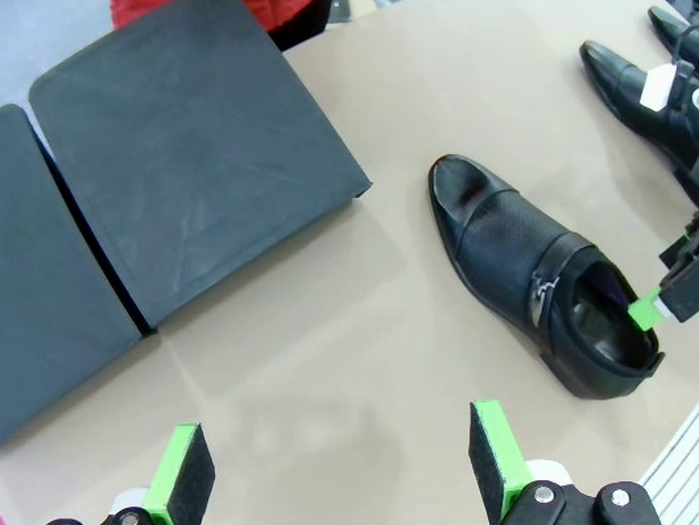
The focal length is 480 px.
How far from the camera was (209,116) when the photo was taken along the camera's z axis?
372 mm

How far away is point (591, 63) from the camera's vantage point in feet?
1.693

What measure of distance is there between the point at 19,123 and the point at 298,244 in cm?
28.1

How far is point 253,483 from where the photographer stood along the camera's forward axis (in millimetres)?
365

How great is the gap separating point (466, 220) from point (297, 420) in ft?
0.747

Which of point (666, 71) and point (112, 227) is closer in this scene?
point (666, 71)

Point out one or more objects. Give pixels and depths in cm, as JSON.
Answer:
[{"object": "stand", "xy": [160, 190], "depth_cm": 35.7}]

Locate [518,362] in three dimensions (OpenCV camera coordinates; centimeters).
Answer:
(15.6, 9.0, 41.5)

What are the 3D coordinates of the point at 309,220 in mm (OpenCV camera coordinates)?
(-32, -33, 378)

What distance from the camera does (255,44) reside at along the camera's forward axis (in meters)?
0.387

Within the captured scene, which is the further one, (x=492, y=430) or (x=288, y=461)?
(x=288, y=461)

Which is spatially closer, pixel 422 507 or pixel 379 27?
pixel 422 507

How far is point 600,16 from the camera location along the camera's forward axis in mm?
590

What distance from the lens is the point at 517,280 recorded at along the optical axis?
0.380 m

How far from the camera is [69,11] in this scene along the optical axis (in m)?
1.705

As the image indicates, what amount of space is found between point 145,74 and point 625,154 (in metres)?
0.526

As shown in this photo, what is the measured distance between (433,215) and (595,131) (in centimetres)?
25.0

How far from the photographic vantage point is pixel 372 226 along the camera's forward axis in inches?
17.60
